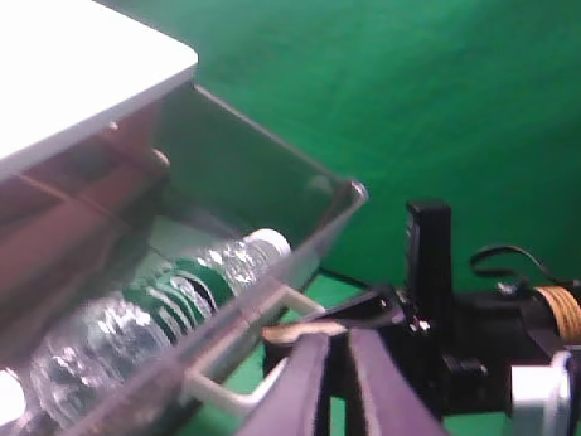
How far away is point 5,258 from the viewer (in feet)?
1.167

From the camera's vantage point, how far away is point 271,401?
0.292 feet

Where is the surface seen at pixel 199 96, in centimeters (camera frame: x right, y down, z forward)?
(-6.7, -9.1, 46.8)

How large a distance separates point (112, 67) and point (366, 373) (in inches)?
14.42

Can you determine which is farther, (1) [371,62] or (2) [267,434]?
(1) [371,62]

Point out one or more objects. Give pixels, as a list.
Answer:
- clear plastic water bottle (148, 318)

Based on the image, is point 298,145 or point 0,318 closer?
point 0,318

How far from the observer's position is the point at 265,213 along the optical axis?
1.637 feet

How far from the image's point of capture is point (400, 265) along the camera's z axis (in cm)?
76.1

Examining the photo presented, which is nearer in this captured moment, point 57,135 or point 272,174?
point 57,135

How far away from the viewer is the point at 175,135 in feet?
1.615

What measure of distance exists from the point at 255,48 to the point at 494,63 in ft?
0.797

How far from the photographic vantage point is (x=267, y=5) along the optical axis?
620mm

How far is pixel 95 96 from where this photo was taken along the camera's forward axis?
1.245 ft

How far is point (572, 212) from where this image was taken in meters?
0.644

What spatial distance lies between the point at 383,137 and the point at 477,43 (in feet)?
0.455

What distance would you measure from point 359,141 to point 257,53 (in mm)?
143

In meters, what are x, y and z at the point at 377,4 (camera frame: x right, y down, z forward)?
(0.082, -0.202, 0.583)
